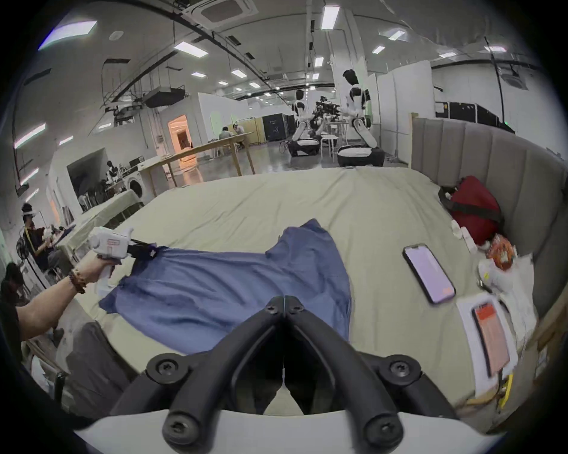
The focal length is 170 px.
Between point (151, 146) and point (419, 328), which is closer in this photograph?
point (419, 328)

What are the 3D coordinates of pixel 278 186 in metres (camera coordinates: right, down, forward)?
(-0.027, -0.205, 0.845)

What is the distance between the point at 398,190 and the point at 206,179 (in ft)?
13.396

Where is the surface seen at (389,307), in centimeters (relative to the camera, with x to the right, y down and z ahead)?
(19.3, 14.7, 25.1)

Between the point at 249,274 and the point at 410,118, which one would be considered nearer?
the point at 249,274

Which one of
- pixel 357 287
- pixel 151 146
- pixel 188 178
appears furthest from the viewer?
pixel 151 146

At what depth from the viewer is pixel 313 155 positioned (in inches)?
141.31

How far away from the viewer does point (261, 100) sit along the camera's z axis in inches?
261.20

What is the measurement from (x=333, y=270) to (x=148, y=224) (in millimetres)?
934

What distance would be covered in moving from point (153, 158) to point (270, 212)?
2.885 metres

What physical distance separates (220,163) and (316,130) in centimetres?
330.3

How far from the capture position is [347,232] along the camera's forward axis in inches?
17.83

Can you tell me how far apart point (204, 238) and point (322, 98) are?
5.033 metres

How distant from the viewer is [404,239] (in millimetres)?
385

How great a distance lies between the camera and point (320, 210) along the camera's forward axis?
1.872 ft

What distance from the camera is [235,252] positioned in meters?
0.432

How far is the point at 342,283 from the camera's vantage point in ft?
0.997

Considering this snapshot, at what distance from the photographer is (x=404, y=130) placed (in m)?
2.122

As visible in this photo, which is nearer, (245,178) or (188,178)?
(245,178)

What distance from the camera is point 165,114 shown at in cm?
535.6

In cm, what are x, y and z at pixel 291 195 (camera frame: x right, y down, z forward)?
(3.1, -13.3, 71.4)

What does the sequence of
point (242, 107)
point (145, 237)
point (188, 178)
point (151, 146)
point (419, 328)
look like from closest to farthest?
point (419, 328) → point (145, 237) → point (188, 178) → point (151, 146) → point (242, 107)

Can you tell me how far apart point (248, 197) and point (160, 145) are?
8.309m
